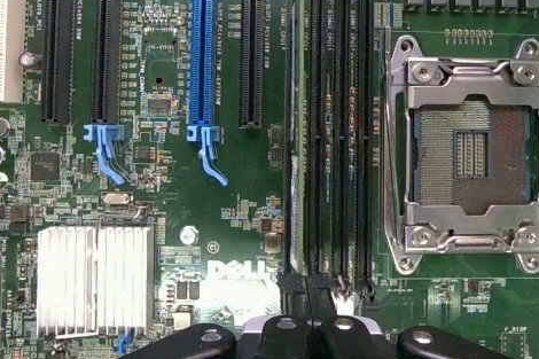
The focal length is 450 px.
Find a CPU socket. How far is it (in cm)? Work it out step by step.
Location: (476, 182)
Endpoints: (475, 59), (477, 253)
Apparent span = sqrt((477 - 475)^2 + (253 - 59)^2) = 194 px
Actual span: about 8.4 cm
Distance = focal length * actual span / apparent span = 450 * 8.4 / 194 = 19.5 cm
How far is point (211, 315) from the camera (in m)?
0.191
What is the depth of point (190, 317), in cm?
19.0
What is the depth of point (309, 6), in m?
0.196
